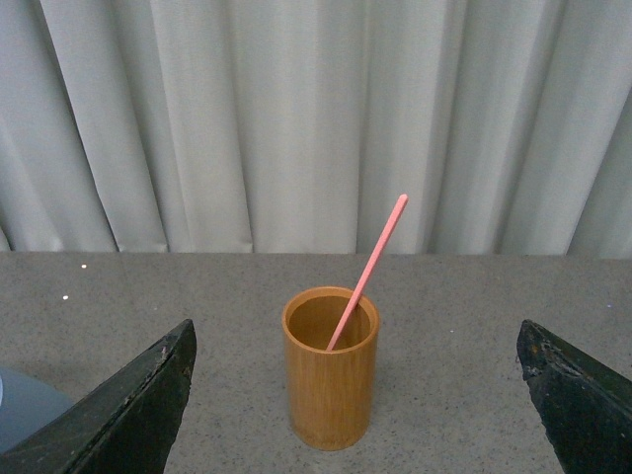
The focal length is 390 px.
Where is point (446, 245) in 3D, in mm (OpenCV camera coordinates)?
(229, 6, 689)

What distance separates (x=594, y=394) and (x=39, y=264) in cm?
73.3

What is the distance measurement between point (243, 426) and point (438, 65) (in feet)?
1.557

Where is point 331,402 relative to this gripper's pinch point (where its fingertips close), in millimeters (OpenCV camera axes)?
(4, 109, 219)

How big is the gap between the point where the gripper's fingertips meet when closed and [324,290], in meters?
0.257

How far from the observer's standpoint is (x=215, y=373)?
433 mm

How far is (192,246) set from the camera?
647 mm

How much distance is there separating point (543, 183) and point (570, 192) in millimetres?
41

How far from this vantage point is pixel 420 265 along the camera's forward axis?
0.611m

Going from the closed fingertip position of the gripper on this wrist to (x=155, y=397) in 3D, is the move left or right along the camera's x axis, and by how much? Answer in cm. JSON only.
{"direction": "left", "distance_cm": 4.0}

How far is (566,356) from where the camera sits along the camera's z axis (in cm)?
8.4

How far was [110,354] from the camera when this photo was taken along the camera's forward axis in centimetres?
46.0

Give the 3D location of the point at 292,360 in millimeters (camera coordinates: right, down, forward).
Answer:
(-19, 96, 315)

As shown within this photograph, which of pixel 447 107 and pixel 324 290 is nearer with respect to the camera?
pixel 324 290

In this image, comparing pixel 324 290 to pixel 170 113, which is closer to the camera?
pixel 324 290

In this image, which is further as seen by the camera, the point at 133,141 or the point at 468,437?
the point at 133,141

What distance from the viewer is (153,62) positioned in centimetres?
51.4

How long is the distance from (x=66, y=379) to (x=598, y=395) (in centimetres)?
49.9

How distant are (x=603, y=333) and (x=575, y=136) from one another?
27.5 cm

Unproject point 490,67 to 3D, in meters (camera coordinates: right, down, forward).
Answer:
(0.238, -0.238, 0.533)

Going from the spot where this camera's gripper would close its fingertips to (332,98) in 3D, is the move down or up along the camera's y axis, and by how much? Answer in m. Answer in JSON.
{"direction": "up", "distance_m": 0.210}

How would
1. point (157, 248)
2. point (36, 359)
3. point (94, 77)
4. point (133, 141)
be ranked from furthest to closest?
point (157, 248) → point (133, 141) → point (94, 77) → point (36, 359)

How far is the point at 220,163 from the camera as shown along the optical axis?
557mm

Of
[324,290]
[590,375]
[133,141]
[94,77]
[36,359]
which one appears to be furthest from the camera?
[133,141]

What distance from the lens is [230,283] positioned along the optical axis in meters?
0.570

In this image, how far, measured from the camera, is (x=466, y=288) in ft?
1.836

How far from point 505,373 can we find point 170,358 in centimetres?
43.9
